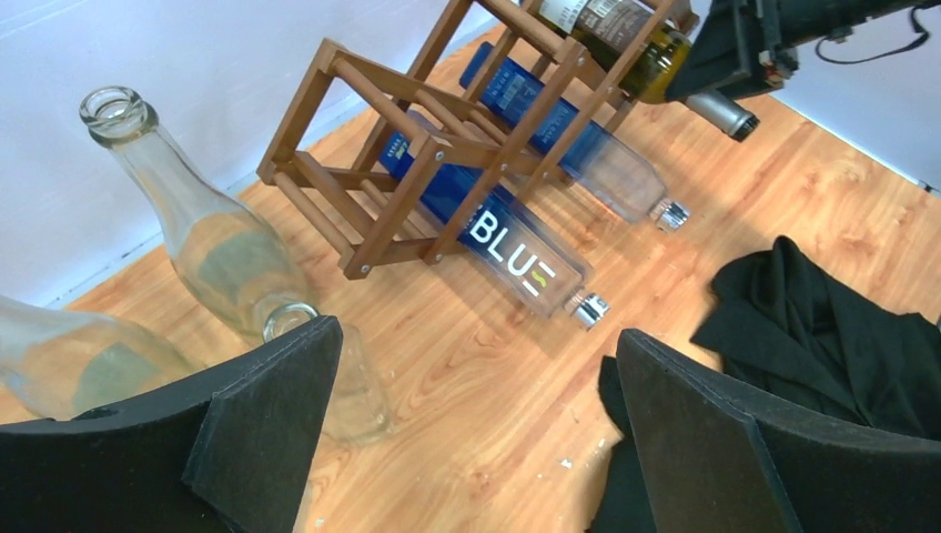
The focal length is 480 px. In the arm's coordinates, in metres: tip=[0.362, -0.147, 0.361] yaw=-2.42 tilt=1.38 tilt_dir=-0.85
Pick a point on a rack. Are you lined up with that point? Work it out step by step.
Rack: at (401, 205)
Spot straight below the gripper: (466, 469)
Error right in the image ≈ -0.053 m
Error up in the image ≈ 0.147 m
Image right, in the arm's axes = (cos(yaw), sin(yaw)) = (cos(-2.42), sin(-2.42)) = (-0.751, -0.661)
Image up, in the arm's axes = (-sin(yaw), cos(yaw)) = (0.661, -0.751)
Move = error right * image right + error up * image up = -0.053 * (-0.751, -0.661) + 0.147 * (0.661, -0.751) = (0.137, -0.075) m
Goal = tip + move = (0.362, -0.147) + (0.137, -0.075) = (0.499, -0.222) m
Length of the move = sqrt(0.137^2 + (-0.075)^2) = 0.156 m
Lined up (within 0.02 m)? 0.156 >= 0.02, so no
